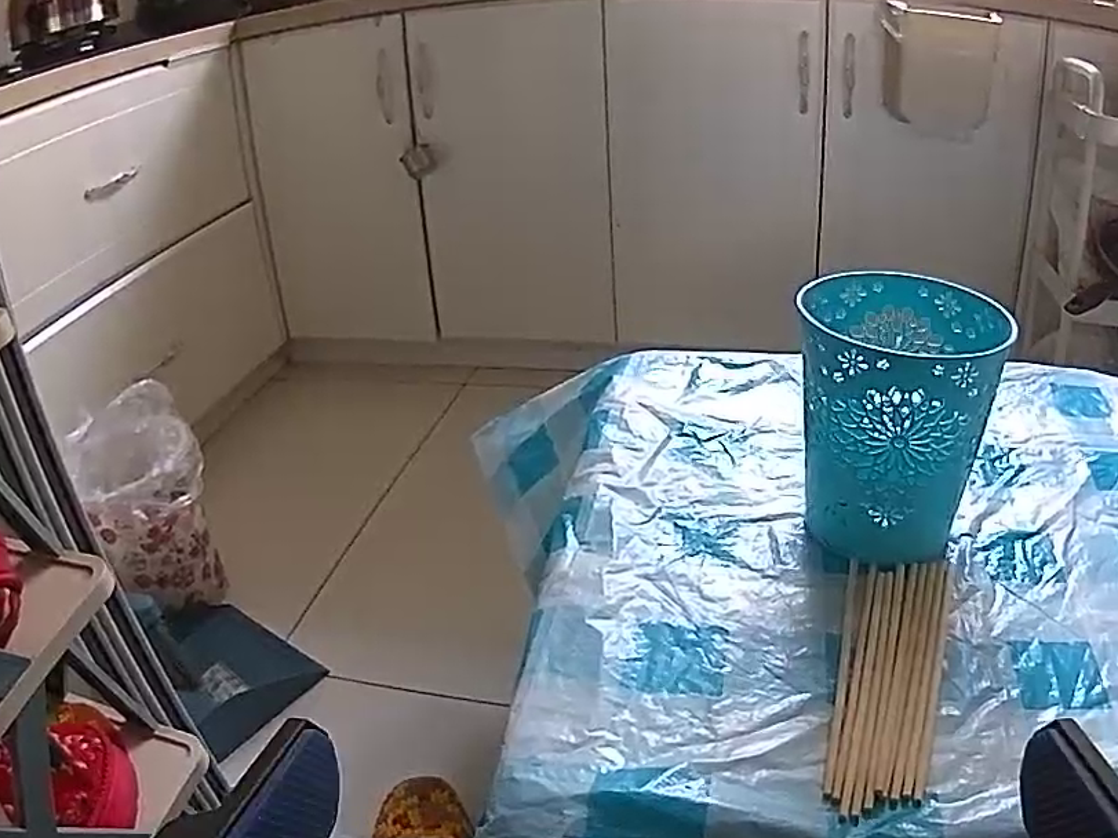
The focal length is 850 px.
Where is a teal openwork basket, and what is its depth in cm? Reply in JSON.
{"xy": [867, 448], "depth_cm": 48.6}
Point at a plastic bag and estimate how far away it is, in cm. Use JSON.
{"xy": [131, 461], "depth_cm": 96.0}
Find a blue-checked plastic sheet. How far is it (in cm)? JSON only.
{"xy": [661, 765], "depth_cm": 39.6}
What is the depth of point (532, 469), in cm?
80.2
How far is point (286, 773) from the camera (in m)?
0.09
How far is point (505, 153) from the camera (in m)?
1.42
